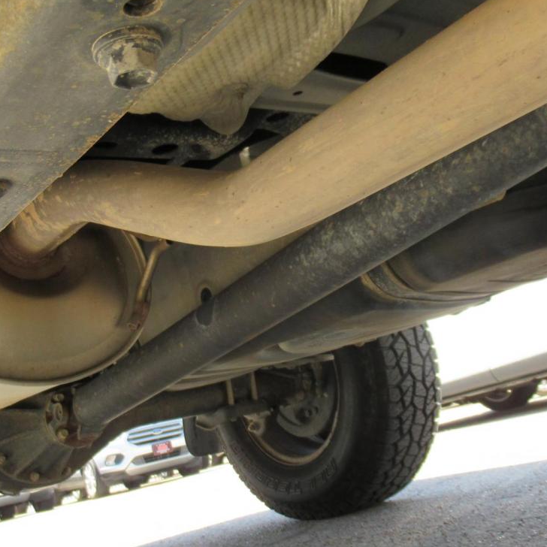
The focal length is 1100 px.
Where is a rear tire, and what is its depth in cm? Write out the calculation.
Pixel: (343, 430)
Opposite edges: (254, 493), (433, 367)
Size in pixels = √((433 - 254)² + (493 - 367)²) = 219 px
True size ≈ 65.6 cm
Depth = focal length × true size / size in pixels = 1100 × 65.6 / 219 = 329.5 cm
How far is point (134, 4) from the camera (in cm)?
149.7
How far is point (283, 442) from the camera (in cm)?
350.4
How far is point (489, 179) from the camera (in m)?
1.866
